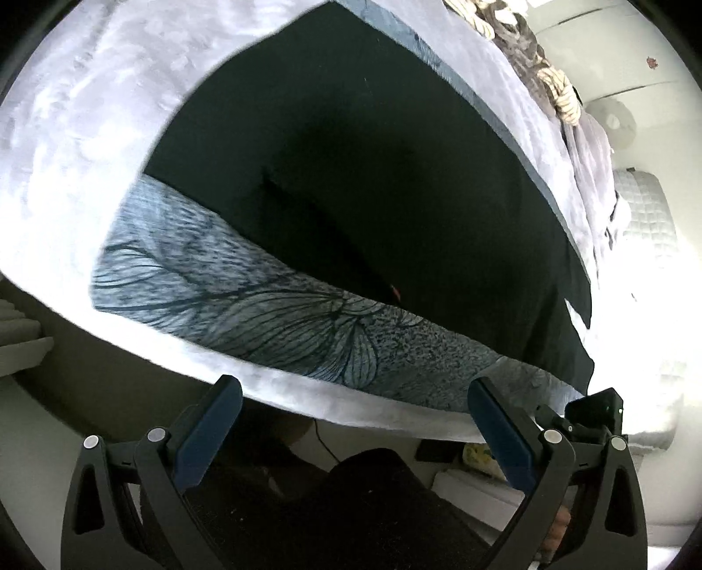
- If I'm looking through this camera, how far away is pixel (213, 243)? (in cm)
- Maybe 9.5 cm.
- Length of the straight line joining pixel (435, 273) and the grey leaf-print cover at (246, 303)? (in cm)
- Around 11.1 cm.
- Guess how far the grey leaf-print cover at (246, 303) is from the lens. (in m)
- 0.101 m or so.
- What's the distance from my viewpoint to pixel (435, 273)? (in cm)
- Close to 16.0 cm.
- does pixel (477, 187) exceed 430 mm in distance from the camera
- no
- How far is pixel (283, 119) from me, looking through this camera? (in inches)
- Around 4.5 in.
